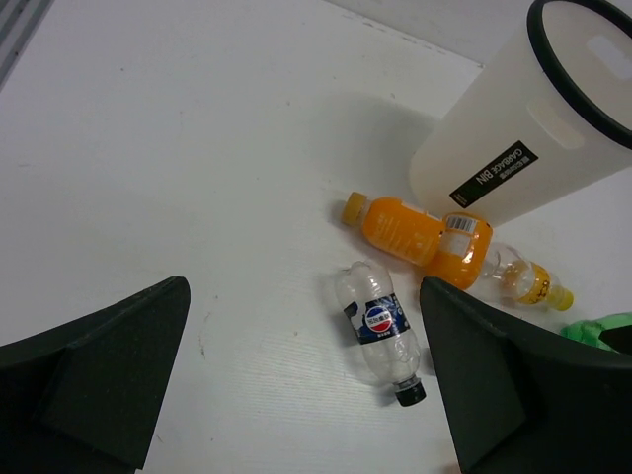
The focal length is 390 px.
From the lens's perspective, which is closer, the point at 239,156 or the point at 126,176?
the point at 126,176

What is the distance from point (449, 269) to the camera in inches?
17.60

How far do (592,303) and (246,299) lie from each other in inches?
20.42

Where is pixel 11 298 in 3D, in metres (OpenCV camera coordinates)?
(-0.275, 0.050, 0.341)

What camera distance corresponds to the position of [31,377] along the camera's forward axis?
0.069 m

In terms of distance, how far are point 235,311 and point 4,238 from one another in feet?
0.738

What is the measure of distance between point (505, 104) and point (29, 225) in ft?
1.559

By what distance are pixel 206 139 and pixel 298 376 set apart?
0.294 metres

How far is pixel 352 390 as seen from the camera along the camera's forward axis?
410 millimetres

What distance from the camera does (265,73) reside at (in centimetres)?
53.5

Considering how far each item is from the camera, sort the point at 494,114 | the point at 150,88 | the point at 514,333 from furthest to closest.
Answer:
the point at 150,88 → the point at 494,114 → the point at 514,333

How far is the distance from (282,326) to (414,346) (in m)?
0.139

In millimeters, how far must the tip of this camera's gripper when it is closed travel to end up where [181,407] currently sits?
272

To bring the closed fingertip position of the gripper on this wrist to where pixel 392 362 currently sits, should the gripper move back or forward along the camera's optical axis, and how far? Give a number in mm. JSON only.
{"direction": "forward", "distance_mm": 239}

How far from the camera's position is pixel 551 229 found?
60.9 cm

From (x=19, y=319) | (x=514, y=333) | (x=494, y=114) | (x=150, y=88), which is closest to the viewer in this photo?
(x=514, y=333)

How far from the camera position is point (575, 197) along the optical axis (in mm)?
659

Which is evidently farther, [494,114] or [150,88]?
[150,88]

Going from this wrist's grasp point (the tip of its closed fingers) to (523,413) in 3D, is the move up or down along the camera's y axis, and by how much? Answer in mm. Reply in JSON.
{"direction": "down", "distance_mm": 17}

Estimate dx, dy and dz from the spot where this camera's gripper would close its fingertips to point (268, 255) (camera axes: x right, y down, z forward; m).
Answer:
(-0.051, -0.002, 0.286)

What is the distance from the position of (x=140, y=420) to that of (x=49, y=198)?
361mm

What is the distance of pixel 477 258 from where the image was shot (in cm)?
45.1

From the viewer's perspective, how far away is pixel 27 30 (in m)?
0.445

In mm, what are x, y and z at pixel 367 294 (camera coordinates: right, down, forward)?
(50, 53, 393)

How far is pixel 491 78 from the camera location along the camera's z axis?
39.1cm

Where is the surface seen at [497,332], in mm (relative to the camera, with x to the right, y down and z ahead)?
(41, 21, 89)

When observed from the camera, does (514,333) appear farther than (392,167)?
No
